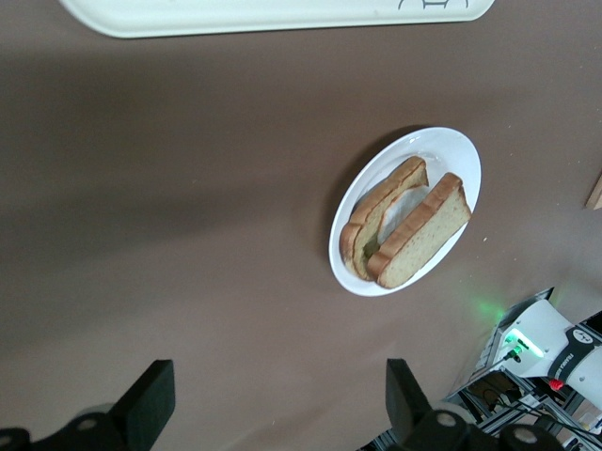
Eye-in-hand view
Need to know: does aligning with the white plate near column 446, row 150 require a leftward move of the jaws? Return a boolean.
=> false
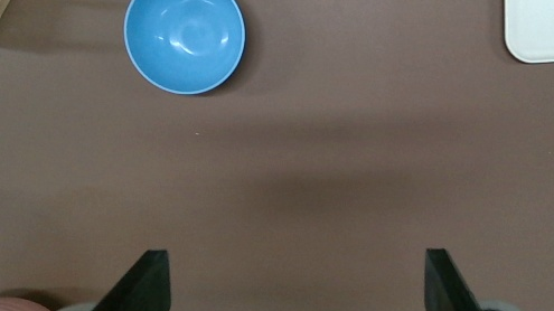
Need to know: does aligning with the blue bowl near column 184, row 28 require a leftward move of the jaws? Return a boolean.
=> true
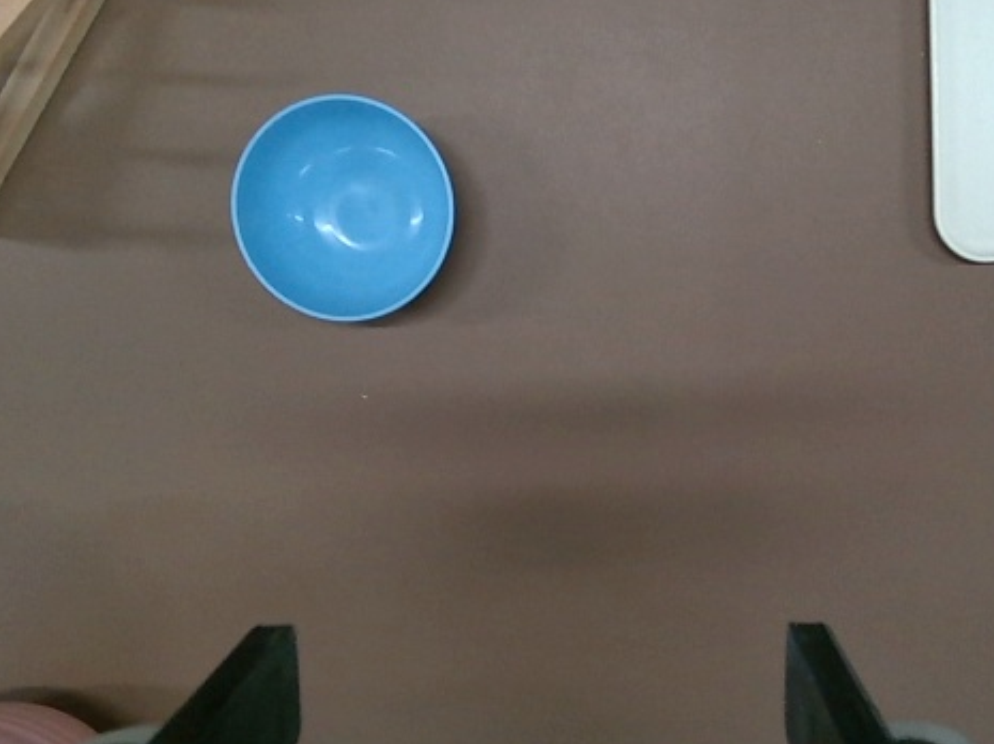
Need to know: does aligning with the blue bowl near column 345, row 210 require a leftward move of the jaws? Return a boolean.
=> true
